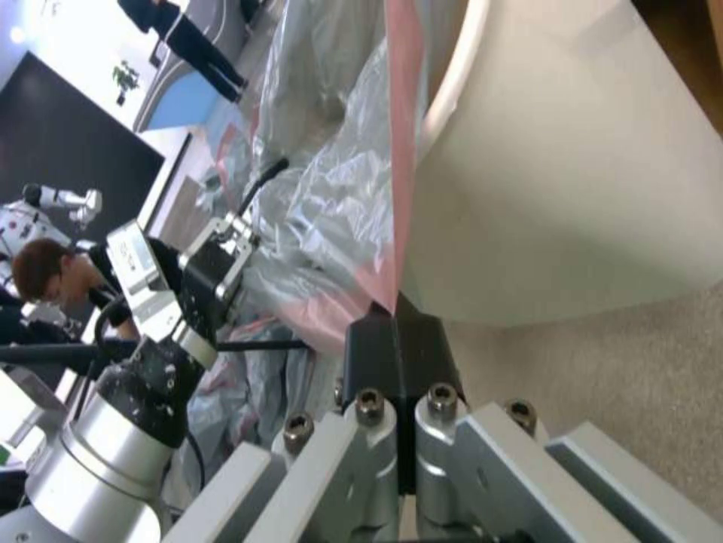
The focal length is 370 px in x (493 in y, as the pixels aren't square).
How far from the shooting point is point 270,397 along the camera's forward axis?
2.914 feet

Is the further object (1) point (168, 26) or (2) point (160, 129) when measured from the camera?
(2) point (160, 129)

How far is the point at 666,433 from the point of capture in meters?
0.418

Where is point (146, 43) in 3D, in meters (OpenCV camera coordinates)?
(-2.793, -2.235, 4.692)

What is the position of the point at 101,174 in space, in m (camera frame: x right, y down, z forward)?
(-3.389, -0.973, 4.714)

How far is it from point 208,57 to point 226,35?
1.402m

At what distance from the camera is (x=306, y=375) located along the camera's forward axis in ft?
3.049

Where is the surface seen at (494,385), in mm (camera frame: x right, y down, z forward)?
(210, 133, 590)

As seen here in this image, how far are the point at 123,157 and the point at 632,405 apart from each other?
19.057 feet

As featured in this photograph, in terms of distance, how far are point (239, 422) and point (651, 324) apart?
810mm

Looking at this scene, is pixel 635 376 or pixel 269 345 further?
pixel 269 345

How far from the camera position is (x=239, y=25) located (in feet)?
16.578

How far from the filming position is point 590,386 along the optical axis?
1.609ft

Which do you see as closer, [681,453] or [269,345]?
[681,453]

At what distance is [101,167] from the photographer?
4.711 metres

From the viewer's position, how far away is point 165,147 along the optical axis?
17.303 ft

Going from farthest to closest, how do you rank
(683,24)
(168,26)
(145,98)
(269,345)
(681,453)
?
(145,98) → (168,26) → (269,345) → (683,24) → (681,453)

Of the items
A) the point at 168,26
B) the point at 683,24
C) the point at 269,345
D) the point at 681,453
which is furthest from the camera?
the point at 168,26

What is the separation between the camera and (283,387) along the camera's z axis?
2.986ft

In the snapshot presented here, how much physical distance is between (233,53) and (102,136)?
1.851 metres

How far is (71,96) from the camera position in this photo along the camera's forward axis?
4483 millimetres

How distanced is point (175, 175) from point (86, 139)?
3.533 ft

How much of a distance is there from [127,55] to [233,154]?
4900mm
